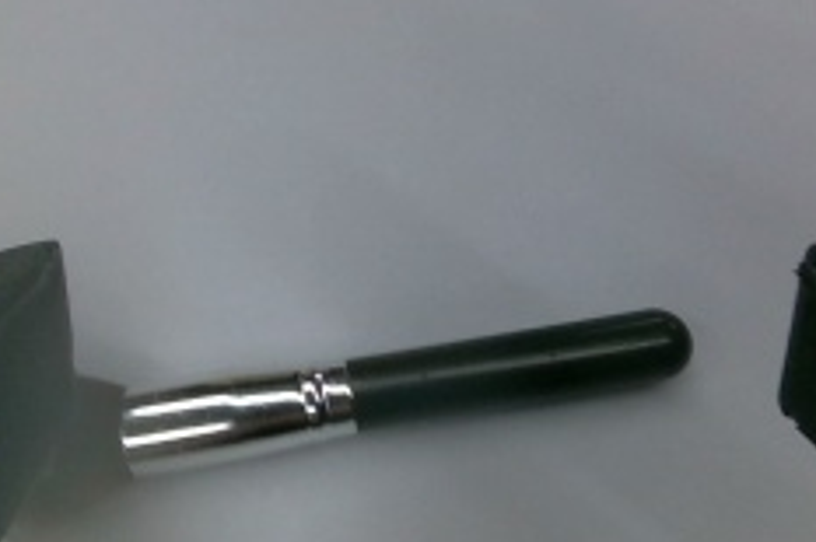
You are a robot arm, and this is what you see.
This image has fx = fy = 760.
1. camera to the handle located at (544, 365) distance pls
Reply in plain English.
0.171 metres, roughly.
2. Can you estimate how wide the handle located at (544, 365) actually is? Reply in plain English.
It's about 0.016 metres across.
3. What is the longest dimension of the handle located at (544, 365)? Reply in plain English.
It measures roughly 0.076 metres.
